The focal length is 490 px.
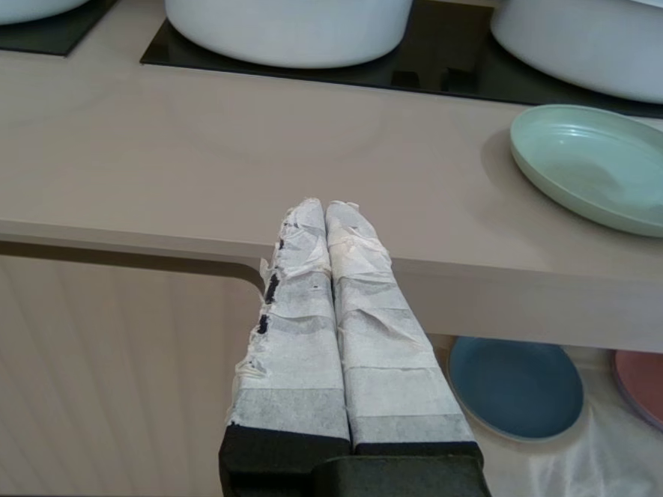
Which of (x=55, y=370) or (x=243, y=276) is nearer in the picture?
(x=243, y=276)

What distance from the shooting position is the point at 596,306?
16.37 inches

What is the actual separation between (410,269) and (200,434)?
0.325 meters

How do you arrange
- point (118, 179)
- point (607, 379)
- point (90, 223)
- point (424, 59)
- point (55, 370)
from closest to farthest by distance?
point (90, 223) < point (118, 179) < point (55, 370) < point (424, 59) < point (607, 379)

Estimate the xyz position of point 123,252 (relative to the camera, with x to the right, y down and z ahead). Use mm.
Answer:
(-159, 3, 358)

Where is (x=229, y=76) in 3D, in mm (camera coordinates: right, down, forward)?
(-113, -189, 527)

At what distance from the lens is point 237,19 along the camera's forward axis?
51.9 cm

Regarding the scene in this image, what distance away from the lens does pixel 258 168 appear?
419mm

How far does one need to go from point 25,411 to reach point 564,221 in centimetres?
56.5

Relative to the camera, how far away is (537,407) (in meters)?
0.738

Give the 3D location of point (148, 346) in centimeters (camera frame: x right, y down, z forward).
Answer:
(-16.3, 8.7, 42.2)

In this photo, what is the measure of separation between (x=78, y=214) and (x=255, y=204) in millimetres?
132

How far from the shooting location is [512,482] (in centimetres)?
70.4

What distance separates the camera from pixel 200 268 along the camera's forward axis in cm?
36.3

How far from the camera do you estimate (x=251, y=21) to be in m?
0.516

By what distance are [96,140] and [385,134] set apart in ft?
0.889

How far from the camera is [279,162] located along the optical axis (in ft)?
1.408

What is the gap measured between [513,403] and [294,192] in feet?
1.722

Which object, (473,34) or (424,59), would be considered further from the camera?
(473,34)

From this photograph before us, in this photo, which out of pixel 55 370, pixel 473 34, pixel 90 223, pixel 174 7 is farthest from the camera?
pixel 473 34

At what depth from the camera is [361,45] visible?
1.844ft

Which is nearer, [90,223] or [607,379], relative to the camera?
[90,223]

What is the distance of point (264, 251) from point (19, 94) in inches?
12.19
